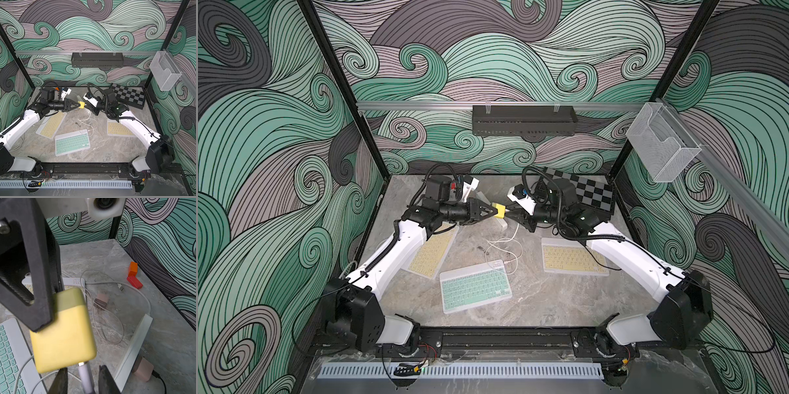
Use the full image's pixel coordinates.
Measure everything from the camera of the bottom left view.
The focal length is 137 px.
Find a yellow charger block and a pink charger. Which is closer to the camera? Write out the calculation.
Yellow charger block: pixel (63, 330), depth: about 9.2 cm
Pink charger: pixel (143, 368), depth: about 34.6 cm
Depths: 9.2 < 34.6
Closer: yellow charger block
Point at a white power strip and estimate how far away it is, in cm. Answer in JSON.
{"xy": [132, 345], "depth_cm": 38.9}
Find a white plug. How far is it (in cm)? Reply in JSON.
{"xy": [85, 377], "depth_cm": 9.2}
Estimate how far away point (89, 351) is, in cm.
8.9
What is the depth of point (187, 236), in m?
0.454
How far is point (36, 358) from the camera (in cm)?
9.2
